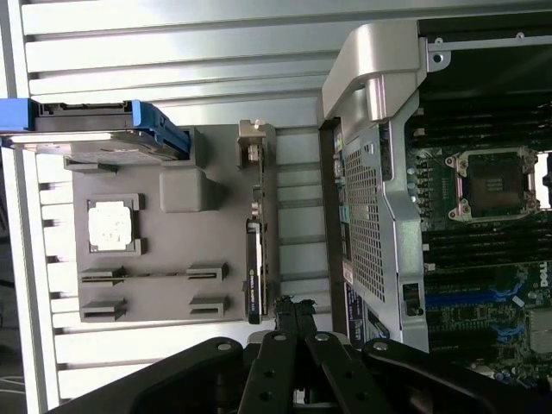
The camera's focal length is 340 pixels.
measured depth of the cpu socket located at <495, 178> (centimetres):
35
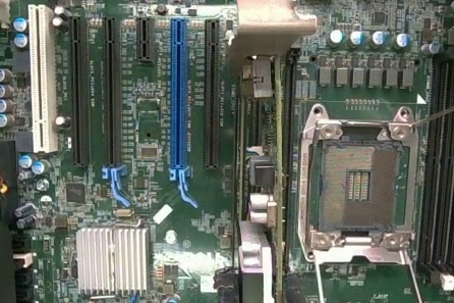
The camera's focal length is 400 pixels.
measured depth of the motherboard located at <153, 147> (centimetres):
25
